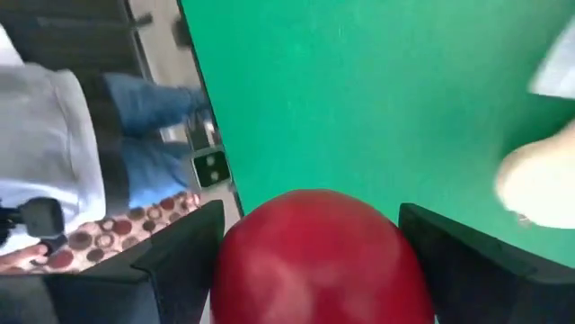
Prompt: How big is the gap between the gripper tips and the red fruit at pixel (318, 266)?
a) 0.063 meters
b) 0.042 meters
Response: b

